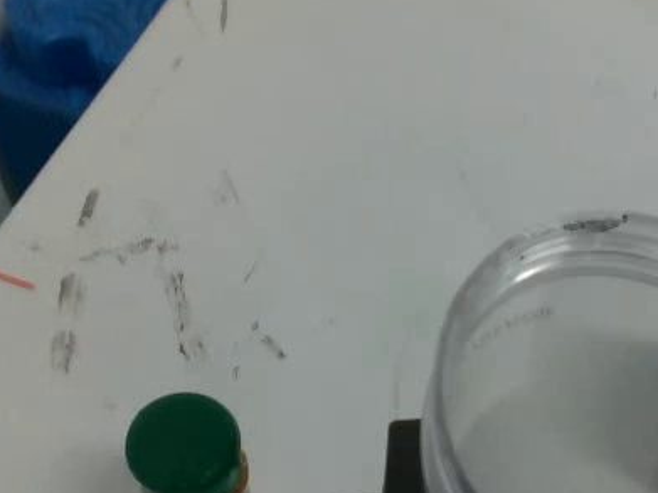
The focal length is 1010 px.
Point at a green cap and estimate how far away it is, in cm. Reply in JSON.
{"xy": [182, 446], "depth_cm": 32.9}
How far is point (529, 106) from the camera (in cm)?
55.7
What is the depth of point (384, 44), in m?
0.57
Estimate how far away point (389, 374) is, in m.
0.46
